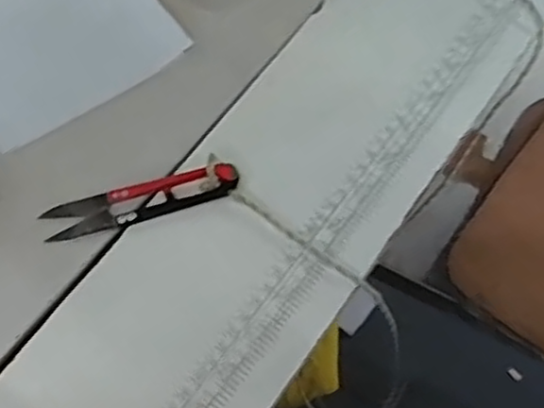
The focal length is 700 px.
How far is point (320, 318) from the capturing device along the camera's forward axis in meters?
0.353

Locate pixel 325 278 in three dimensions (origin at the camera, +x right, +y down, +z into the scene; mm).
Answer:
(25, 38, 363)

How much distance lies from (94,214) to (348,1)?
0.204 metres

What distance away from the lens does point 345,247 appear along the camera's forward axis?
0.372 meters

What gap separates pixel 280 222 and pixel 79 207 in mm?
105

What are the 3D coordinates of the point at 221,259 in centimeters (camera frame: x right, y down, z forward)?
(-2.7, 2.9, 35.7)

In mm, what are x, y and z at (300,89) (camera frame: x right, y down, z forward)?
(13, -63, 412)

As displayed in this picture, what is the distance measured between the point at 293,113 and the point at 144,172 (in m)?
0.092

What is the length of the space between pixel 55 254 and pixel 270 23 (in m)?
0.185

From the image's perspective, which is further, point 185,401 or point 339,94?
point 339,94

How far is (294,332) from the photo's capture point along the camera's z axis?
0.350 m

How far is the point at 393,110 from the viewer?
1.369 ft

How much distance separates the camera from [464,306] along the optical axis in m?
0.642

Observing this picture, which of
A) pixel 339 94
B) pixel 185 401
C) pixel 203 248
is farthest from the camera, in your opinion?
pixel 339 94

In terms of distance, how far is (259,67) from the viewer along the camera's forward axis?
41.8cm

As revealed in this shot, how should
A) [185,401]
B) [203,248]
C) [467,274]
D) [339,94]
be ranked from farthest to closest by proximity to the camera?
[467,274] → [339,94] → [203,248] → [185,401]

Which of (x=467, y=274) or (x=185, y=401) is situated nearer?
(x=185, y=401)

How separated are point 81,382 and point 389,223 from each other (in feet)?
0.589

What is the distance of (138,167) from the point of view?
14.60 inches

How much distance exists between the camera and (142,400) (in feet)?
1.048

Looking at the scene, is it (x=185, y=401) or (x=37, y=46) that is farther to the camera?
(x=37, y=46)

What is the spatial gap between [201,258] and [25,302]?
92 mm

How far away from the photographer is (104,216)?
35.5 centimetres
